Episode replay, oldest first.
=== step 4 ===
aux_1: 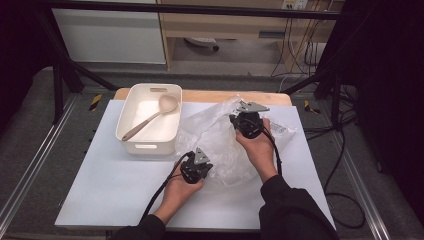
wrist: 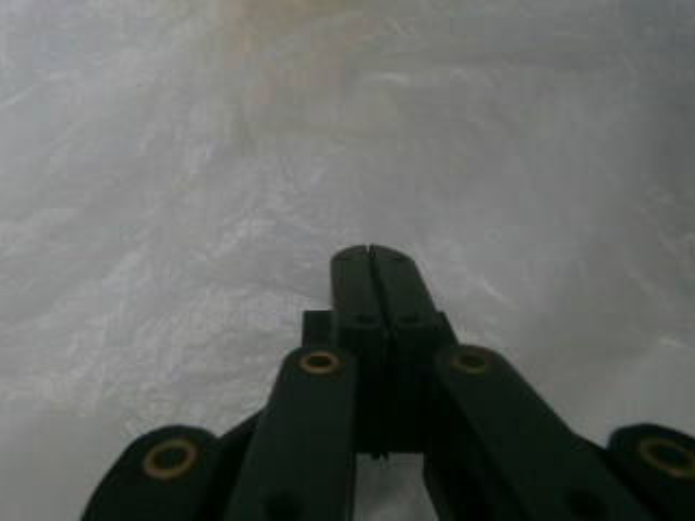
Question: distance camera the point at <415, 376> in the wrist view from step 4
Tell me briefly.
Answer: The point at <415, 376> in the wrist view from step 4 sits about 79 mm away.

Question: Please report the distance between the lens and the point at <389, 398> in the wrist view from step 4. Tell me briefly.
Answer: Depth: 80 mm.

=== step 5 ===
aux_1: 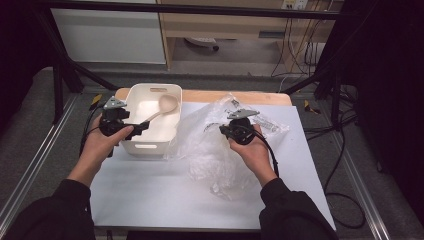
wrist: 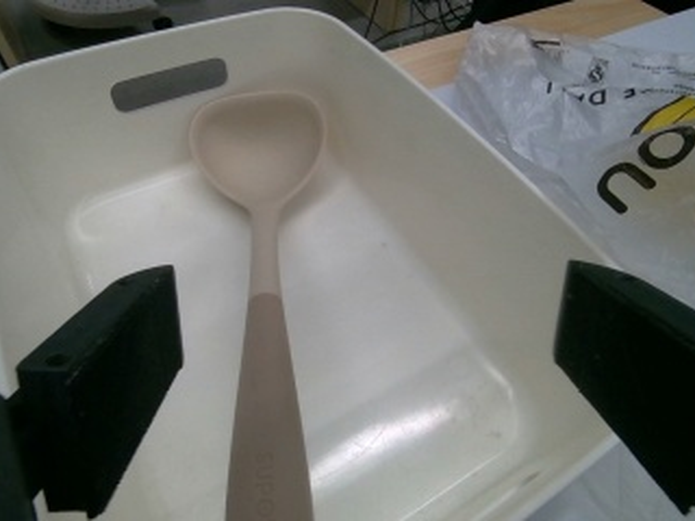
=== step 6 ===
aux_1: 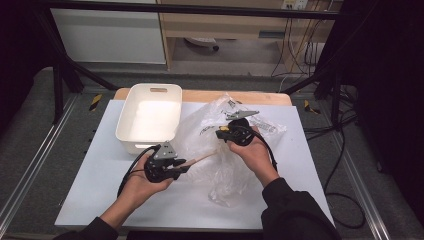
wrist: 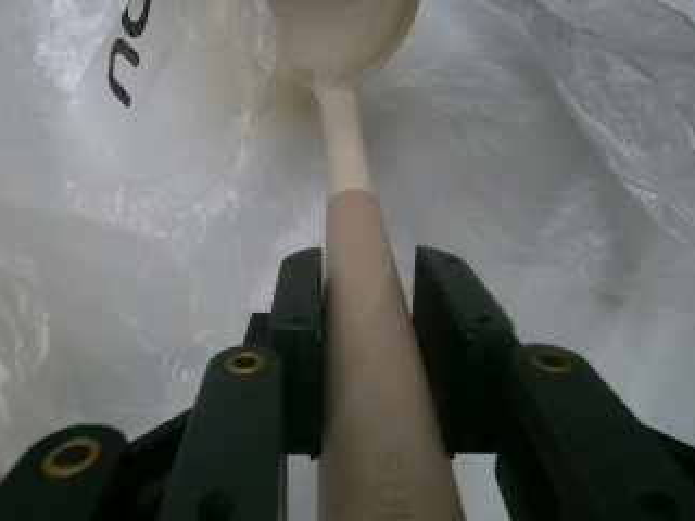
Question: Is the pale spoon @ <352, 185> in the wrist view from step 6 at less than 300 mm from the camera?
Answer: Yes

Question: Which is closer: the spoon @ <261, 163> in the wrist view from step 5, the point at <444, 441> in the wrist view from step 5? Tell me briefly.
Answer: The point at <444, 441> in the wrist view from step 5 is the nearer one.

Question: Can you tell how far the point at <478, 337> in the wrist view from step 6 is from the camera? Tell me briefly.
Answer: Maybe 72 mm.

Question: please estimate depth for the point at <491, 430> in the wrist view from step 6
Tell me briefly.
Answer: It's 75 mm away.

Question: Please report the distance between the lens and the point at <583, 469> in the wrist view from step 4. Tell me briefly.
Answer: The camera is 53 mm from the point at <583, 469> in the wrist view from step 4.

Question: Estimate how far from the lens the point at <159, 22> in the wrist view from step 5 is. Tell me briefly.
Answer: Its depth is about 1383 mm.

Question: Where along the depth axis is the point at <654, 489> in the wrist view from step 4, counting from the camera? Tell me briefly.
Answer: Around 55 mm.

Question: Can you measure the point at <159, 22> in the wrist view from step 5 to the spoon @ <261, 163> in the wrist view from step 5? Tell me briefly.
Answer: Best guess: 1358 mm.

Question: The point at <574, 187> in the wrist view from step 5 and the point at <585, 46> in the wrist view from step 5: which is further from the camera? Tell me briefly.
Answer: The point at <585, 46> in the wrist view from step 5 is further.

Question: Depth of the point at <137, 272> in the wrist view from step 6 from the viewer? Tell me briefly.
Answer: Maybe 191 mm.

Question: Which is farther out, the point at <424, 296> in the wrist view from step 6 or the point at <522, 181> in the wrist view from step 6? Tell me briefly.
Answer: The point at <522, 181> in the wrist view from step 6 is further away.

